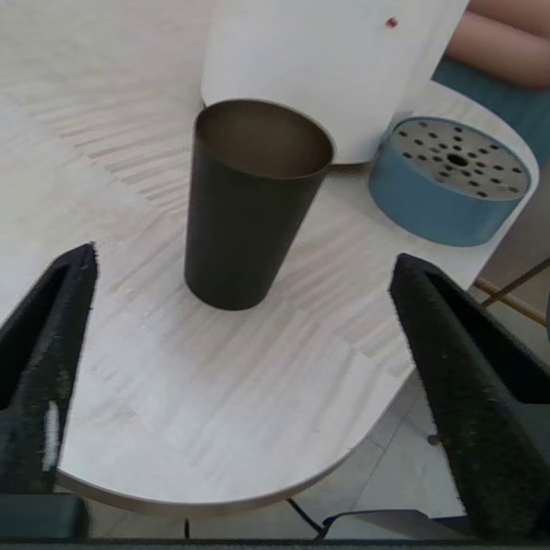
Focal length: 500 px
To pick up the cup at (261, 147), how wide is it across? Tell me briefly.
6.8 centimetres
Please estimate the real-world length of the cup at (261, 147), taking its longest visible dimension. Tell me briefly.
Maybe 12.9 centimetres.
